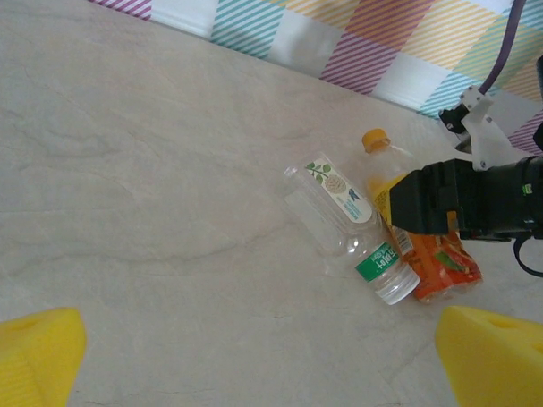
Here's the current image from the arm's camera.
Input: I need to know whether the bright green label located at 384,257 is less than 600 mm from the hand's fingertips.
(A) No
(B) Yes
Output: (B) Yes
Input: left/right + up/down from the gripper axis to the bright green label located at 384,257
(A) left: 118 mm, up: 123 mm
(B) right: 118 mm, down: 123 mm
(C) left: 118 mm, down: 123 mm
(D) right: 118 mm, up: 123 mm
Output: (B) right: 118 mm, down: 123 mm
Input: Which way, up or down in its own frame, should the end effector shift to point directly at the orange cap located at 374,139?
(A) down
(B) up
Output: (A) down
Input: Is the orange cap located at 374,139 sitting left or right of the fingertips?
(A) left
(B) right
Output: (B) right
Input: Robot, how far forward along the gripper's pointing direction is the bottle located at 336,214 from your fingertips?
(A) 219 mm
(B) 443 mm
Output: (A) 219 mm
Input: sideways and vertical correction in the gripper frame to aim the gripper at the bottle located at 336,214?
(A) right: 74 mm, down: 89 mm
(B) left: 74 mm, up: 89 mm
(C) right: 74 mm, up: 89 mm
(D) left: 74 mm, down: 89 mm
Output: (A) right: 74 mm, down: 89 mm
